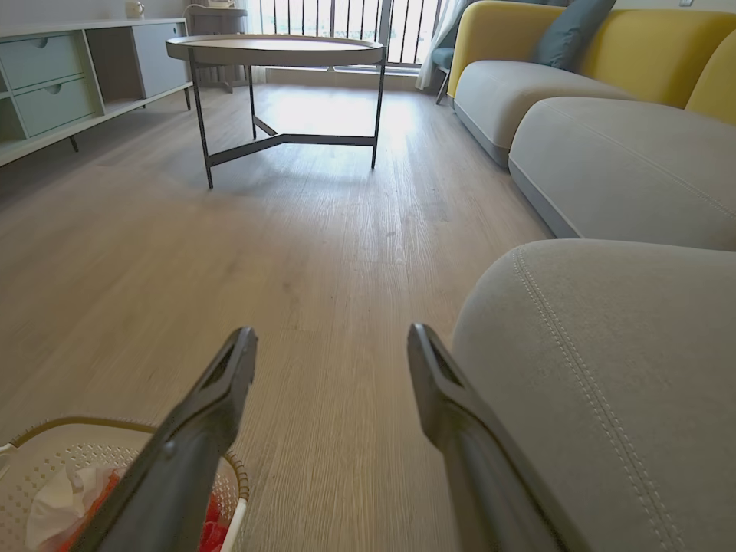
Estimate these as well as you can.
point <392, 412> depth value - 66 centimeters
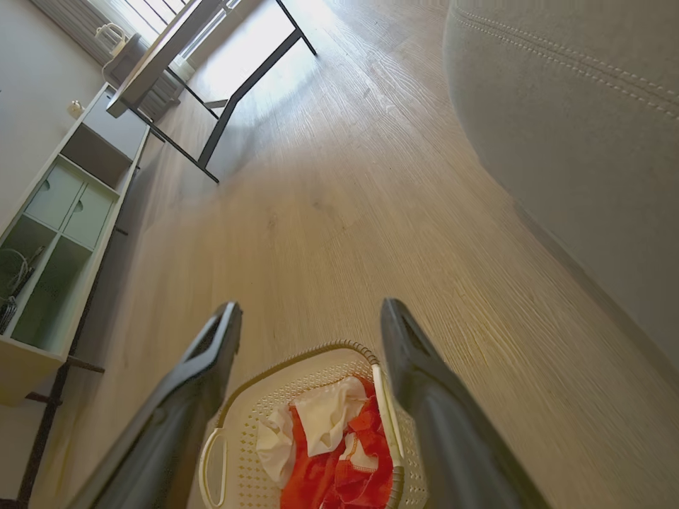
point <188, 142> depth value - 203 centimeters
